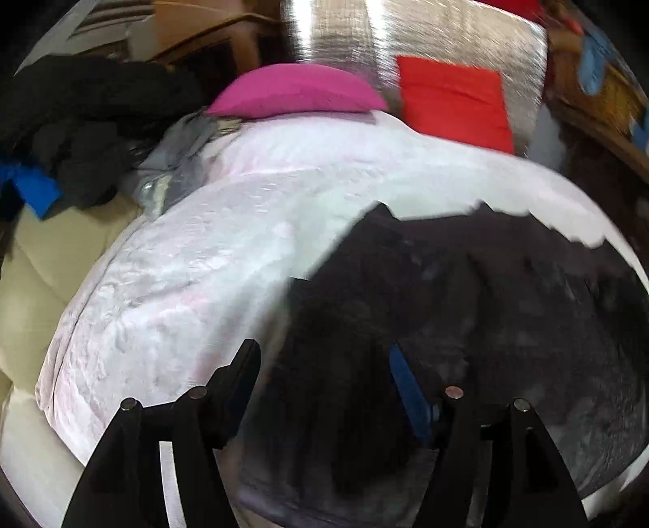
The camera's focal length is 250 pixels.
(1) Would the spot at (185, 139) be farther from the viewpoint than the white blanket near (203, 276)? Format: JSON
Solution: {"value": true}
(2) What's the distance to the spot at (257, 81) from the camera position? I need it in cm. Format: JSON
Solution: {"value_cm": 42.4}
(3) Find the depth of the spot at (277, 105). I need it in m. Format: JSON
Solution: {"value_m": 0.449}
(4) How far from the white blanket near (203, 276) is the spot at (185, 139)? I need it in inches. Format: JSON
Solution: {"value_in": 15.0}
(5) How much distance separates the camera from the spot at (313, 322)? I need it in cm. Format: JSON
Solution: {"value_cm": 16.0}
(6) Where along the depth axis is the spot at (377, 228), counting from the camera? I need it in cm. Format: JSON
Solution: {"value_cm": 23.5}
